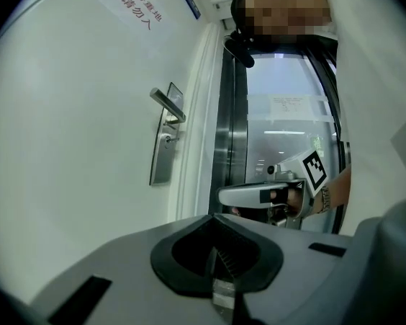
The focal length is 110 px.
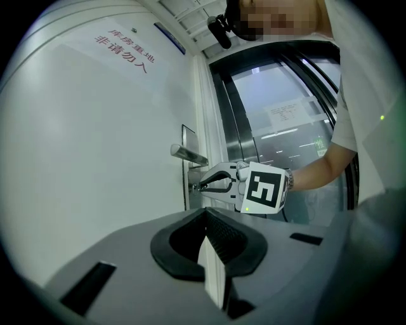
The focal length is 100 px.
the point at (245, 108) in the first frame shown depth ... 72.6 cm.
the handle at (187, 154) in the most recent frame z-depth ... 18.2 cm.
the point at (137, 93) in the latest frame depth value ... 16.7 cm.
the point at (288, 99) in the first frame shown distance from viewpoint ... 59.2 cm.
